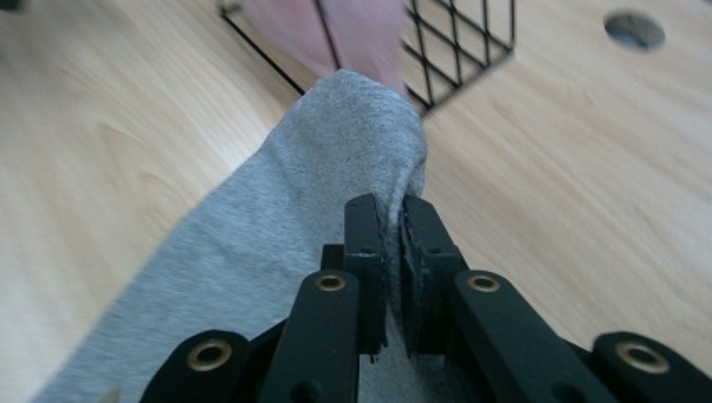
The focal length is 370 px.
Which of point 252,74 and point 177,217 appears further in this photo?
point 252,74

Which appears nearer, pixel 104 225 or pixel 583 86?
pixel 104 225

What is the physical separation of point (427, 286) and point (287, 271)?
0.455 ft

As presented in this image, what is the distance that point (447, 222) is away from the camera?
0.750 feet

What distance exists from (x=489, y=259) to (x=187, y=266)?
0.578 ft

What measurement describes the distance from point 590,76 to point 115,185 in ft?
1.170

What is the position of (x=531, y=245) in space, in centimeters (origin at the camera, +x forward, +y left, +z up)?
(22.2, -10.8, -2.7)

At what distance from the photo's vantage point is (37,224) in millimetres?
225

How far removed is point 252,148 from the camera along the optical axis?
251mm

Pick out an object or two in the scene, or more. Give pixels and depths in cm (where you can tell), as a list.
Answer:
- grey beanie (277, 244): 20.6 cm
- black wire rack (457, 42)
- pink hat (353, 32)

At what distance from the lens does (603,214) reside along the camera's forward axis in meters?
0.232

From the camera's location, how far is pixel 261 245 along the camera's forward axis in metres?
0.207

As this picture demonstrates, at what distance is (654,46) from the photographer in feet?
0.989

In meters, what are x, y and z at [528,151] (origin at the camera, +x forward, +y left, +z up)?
(0.252, -0.120, 0.034)

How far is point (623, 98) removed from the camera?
0.904 feet

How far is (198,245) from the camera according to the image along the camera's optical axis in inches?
8.32

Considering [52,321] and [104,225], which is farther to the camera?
[104,225]

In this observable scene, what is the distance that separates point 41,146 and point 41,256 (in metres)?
0.084
